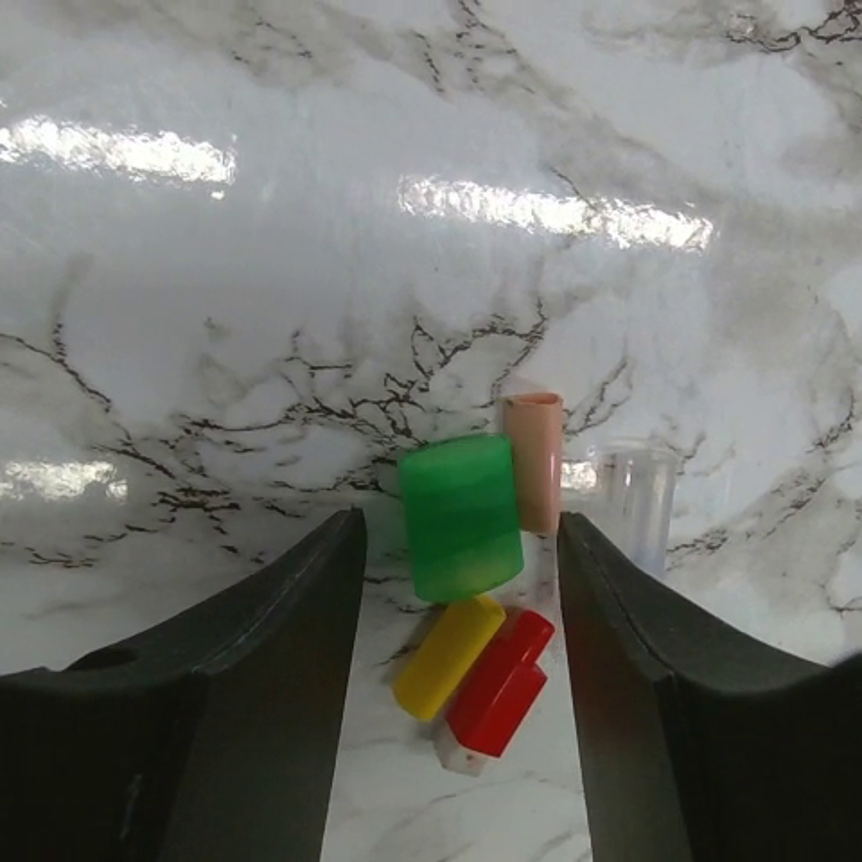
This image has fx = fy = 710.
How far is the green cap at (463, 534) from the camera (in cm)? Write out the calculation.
Real size ≈ 3.3 cm
Opposite edges: (452, 441), (471, 596)
Size in the image = √((471 − 452)² + (596 − 441)²) = 156 px
Depth = focal length × real size ÷ size in the image = 710 × 3.3 ÷ 156 = 15.0 cm
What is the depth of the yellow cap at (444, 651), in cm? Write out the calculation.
Real size ≈ 1.2 cm
Opposite edges: (425, 637), (469, 669)
Size in the image = √((469 − 425)² + (669 − 637)²) = 54 px
Depth = focal length × real size ÷ size in the image = 710 × 1.2 ÷ 54 = 15.8 cm
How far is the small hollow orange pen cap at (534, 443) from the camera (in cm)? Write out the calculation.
Real size ≈ 3.2 cm
Opposite edges: (534, 394), (534, 532)
Size in the image = 532 − 394 = 138 px
Depth = focal length × real size ÷ size in the image = 710 × 3.2 ÷ 138 = 16.5 cm
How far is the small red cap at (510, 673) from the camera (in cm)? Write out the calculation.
Real size ≈ 3.4 cm
Opposite edges: (466, 745), (544, 618)
Size in the image = √((544 − 466)² + (745 − 618)²) = 149 px
Depth = focal length × real size ÷ size in the image = 710 × 3.4 ÷ 149 = 16.2 cm
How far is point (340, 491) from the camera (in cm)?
15.0
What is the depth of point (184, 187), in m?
0.12
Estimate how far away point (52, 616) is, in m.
0.14
